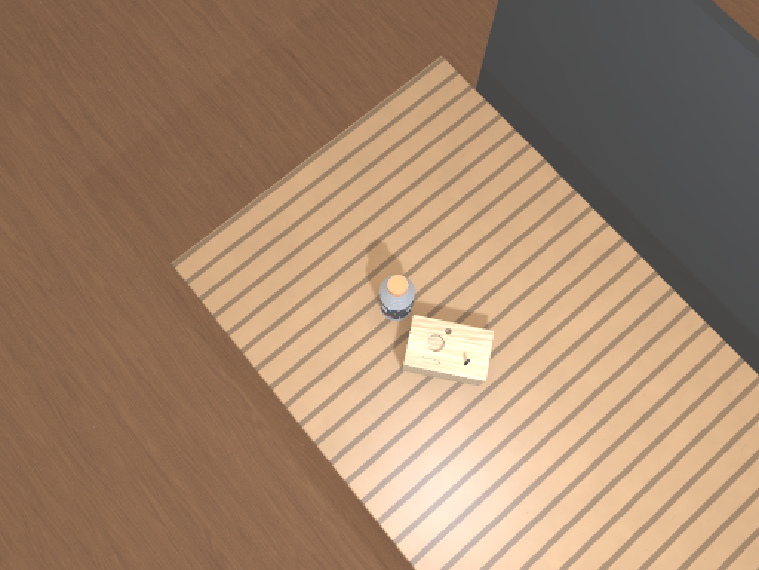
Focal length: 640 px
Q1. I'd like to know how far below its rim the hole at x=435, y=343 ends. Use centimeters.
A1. 1 centimeter

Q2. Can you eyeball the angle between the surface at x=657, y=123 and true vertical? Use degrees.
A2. 0°

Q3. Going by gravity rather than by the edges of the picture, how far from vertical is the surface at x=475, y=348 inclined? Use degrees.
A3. 90°

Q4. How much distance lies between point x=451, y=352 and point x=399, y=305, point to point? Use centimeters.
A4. 11 centimeters

